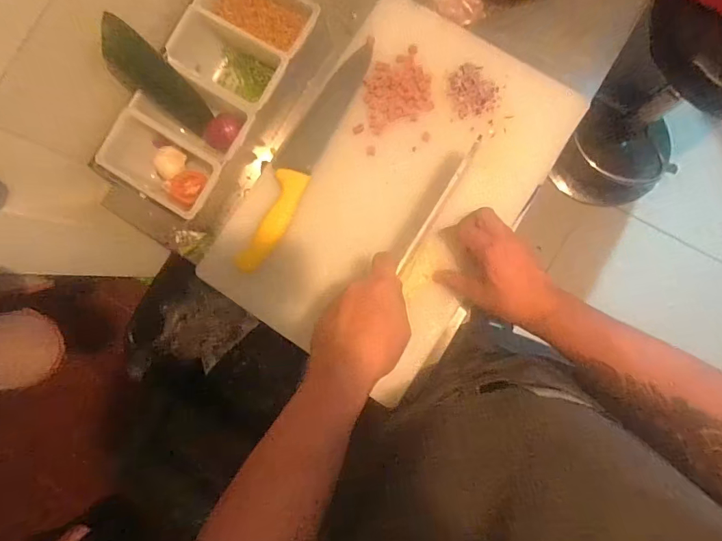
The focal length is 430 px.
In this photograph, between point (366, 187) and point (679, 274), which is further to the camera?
point (679, 274)

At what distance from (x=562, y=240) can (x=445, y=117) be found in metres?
0.867

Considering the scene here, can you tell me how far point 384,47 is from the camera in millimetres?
520

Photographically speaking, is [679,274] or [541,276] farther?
[679,274]

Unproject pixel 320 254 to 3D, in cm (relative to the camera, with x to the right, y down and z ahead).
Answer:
(-5.0, -2.0, 52.3)

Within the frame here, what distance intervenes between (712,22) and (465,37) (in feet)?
1.425

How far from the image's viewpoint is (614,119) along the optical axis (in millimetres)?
1089

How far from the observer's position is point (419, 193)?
521 mm

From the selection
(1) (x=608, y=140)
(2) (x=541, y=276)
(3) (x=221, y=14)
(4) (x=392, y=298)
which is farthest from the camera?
(1) (x=608, y=140)

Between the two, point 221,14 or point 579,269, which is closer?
point 221,14

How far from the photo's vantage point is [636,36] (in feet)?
3.158

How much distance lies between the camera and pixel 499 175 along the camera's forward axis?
0.515m

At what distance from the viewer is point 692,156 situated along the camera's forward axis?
1.185m

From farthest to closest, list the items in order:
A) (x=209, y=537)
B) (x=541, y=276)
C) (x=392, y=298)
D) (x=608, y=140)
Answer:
(x=608, y=140) > (x=541, y=276) > (x=392, y=298) > (x=209, y=537)

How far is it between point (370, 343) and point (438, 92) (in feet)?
1.076

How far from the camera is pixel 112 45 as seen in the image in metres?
0.407

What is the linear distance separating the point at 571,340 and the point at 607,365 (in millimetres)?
34

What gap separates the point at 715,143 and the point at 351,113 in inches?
45.02

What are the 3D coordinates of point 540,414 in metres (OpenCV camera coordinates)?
(0.136, 0.108, 0.329)

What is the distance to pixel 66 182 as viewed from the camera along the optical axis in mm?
589

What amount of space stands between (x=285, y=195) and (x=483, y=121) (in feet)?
0.850

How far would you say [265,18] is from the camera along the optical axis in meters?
0.503

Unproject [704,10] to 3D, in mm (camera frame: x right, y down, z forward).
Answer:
(525, -399, 635)
